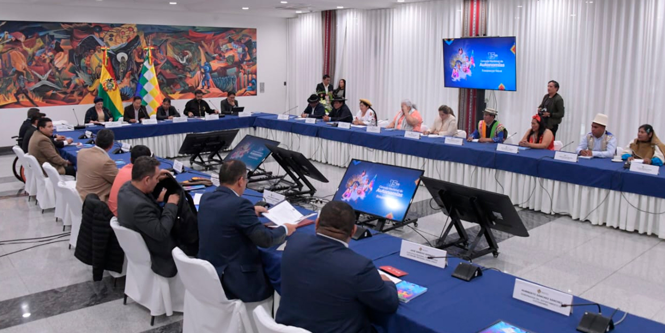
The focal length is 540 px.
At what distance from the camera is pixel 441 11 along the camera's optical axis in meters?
9.64

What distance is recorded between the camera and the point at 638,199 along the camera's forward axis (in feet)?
16.2

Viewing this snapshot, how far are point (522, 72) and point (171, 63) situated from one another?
7208 mm

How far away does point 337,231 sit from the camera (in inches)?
84.5

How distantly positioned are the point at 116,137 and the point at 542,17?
6620 mm

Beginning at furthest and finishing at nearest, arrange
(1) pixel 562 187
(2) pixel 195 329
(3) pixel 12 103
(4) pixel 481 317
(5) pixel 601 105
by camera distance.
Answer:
(3) pixel 12 103, (5) pixel 601 105, (1) pixel 562 187, (2) pixel 195 329, (4) pixel 481 317

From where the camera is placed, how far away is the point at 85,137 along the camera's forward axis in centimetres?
700

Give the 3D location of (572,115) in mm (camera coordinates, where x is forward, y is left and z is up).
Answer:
(8023, -3566, 761)

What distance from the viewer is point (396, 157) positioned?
7.12m

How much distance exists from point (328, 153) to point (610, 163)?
4.03m

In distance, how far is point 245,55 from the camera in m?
12.8

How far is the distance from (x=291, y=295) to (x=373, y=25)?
9.60 metres

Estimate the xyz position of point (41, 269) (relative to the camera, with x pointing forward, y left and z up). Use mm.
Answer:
(4352, 2345, -828)

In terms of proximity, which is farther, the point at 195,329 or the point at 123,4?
the point at 123,4

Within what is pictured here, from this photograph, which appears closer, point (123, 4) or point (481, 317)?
point (481, 317)

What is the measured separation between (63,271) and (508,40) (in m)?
6.90

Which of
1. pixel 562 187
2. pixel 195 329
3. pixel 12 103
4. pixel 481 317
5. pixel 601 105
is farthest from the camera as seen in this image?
pixel 12 103

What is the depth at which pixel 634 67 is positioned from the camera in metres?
7.29

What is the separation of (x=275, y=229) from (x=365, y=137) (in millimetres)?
4529

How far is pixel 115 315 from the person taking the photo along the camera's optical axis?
11.7 ft

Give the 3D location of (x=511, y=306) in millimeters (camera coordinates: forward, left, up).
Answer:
(2264, -751, -585)

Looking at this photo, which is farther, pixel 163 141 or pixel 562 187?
pixel 163 141

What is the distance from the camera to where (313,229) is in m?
3.37
